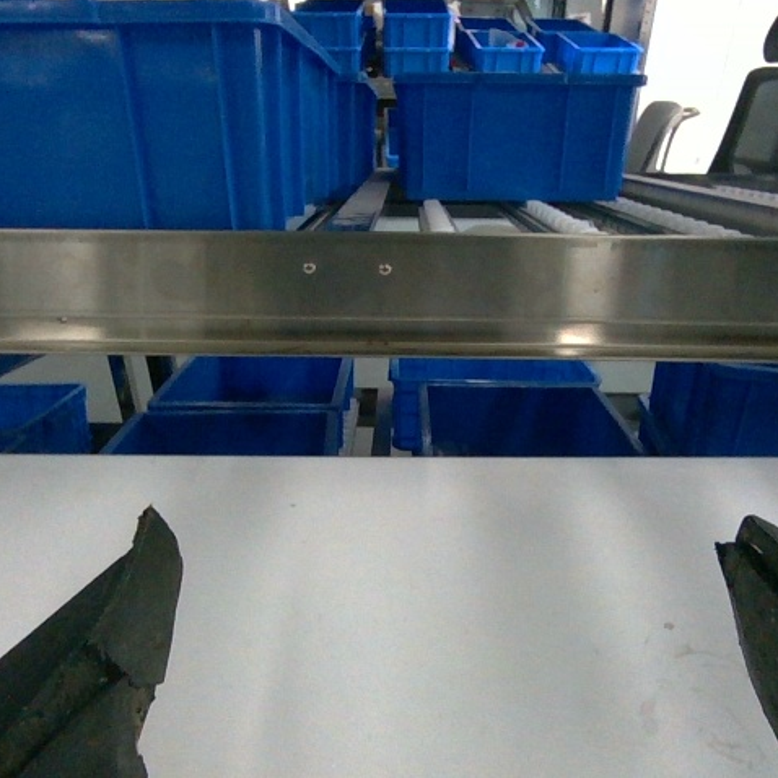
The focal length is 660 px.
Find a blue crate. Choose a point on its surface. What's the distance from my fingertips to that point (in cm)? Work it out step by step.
Where the fingertips would meet: at (453, 550), depth ≈ 10.0 cm
Blue crate: at (487, 135), depth ≈ 92.4 cm
Ahead = object depth - fingertip depth = 92.4 - 10.0 = 82.4 cm
Right of the fingertips ≈ 12.0 cm
Down from the fingertips ≈ -39.7 cm
Distance = √(ahead² + right² + down²) = √(82.4² + 12.0² + (-39.7)²) = 92.2 cm
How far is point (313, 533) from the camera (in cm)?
48.2
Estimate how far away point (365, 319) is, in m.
0.514
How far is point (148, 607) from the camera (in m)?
0.090
